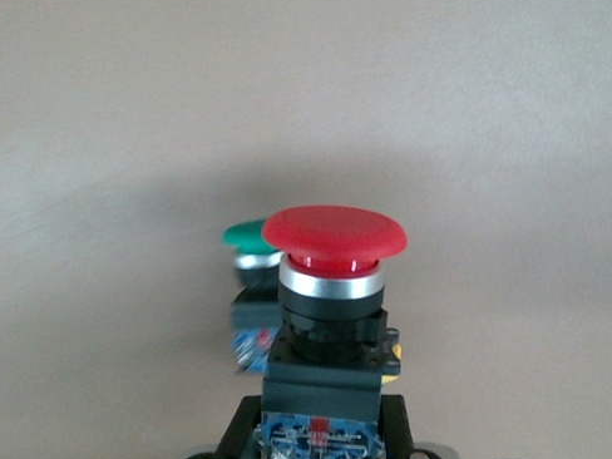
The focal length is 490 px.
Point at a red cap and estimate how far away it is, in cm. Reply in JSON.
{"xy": [327, 241], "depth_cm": 12.6}
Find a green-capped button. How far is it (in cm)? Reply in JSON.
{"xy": [243, 236], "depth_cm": 24.6}
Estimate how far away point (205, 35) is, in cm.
25.5
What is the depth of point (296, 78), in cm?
25.6
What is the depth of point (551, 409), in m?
0.284
